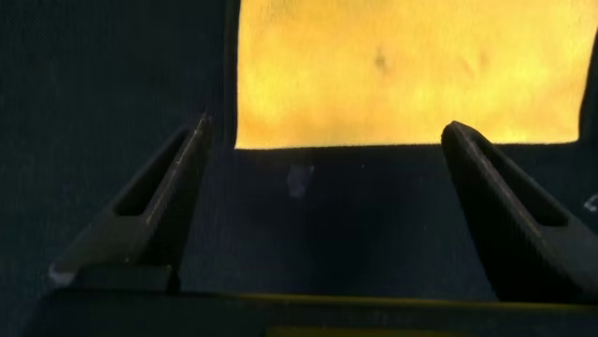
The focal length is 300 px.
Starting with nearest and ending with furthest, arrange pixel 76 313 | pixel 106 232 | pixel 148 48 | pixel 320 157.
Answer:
1. pixel 76 313
2. pixel 106 232
3. pixel 148 48
4. pixel 320 157

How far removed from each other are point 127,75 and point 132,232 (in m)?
0.15

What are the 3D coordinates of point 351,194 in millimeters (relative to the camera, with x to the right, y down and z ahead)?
(46, 21, 239)

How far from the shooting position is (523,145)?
0.856ft

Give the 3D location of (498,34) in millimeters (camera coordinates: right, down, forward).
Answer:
(162, -105, 235)

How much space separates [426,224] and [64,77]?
287 mm

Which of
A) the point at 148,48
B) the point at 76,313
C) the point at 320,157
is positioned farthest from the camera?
the point at 320,157

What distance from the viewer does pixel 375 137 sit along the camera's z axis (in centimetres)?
23.3

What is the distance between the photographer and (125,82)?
0.20 metres

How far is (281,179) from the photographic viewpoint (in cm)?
22.6

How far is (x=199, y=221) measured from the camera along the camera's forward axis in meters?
0.22

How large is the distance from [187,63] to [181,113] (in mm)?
33

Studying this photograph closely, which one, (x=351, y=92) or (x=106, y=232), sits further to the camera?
(x=351, y=92)

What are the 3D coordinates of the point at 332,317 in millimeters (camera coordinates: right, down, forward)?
(7, 27, 53)

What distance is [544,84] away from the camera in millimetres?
251

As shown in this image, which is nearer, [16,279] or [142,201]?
[142,201]

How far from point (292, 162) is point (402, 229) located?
112 millimetres

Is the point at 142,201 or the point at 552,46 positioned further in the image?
the point at 552,46

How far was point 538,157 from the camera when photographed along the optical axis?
266 millimetres

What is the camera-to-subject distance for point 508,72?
24.3cm

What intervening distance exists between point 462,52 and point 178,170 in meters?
0.23

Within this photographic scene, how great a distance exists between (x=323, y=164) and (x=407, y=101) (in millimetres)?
81

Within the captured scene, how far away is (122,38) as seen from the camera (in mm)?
190
